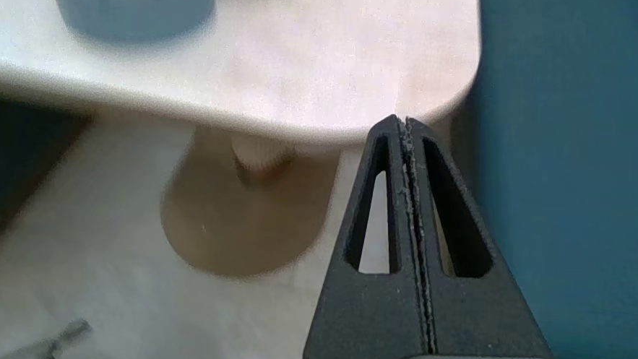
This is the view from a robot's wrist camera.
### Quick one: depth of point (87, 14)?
0.328 m

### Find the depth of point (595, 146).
0.686 m

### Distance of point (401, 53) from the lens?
0.370 m

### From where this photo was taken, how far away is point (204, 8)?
0.379 m

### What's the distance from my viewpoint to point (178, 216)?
1.067 m

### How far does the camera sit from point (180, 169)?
1.146 m

